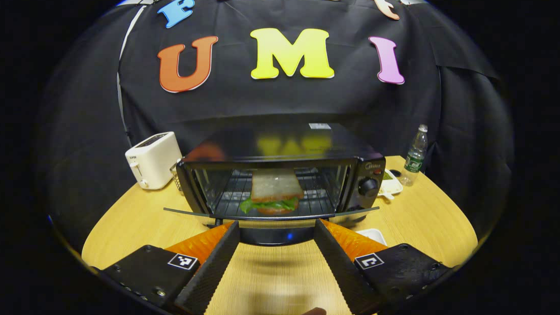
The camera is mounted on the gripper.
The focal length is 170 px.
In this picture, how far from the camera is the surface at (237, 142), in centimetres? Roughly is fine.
28 cm
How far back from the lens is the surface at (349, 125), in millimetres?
624 mm
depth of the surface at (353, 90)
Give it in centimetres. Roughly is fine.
57 cm
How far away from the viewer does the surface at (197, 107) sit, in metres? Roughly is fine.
0.59 m
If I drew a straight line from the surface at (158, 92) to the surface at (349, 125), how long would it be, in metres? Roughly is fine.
0.88 m
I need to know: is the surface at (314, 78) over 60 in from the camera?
No
